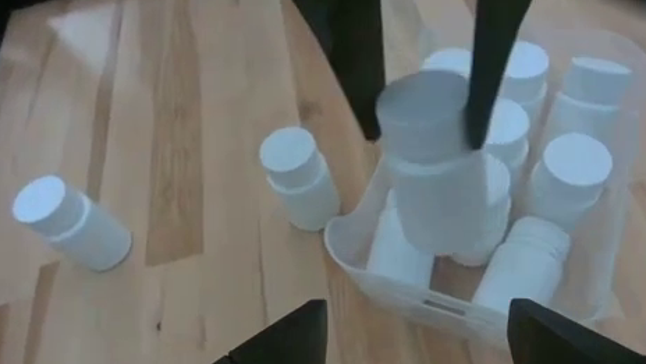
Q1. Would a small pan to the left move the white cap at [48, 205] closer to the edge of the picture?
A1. no

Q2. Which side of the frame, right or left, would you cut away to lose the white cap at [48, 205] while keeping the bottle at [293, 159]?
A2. left

